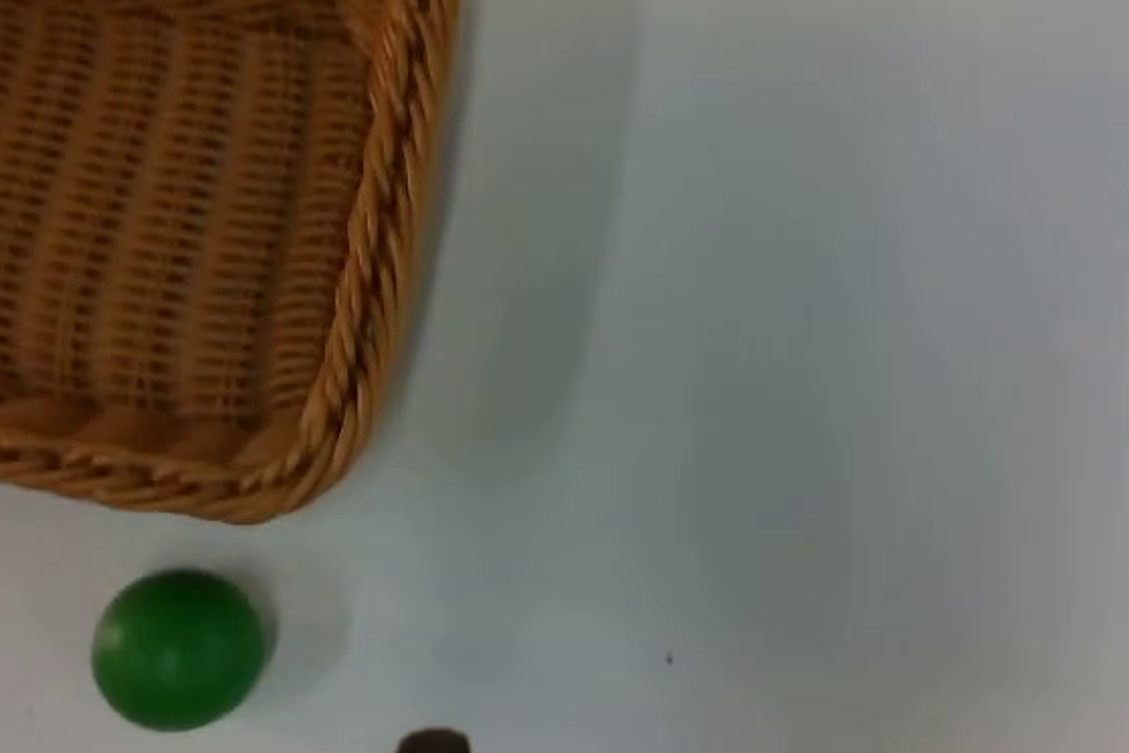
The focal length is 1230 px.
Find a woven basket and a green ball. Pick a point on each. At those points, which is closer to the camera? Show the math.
Woven basket: pixel (154, 170), depth: about 37.4 cm
Green ball: pixel (180, 634), depth: about 32.3 cm
Depths: 32.3 < 37.4
Answer: green ball
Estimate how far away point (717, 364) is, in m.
0.365
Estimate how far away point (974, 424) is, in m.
0.356
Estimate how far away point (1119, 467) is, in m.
0.351
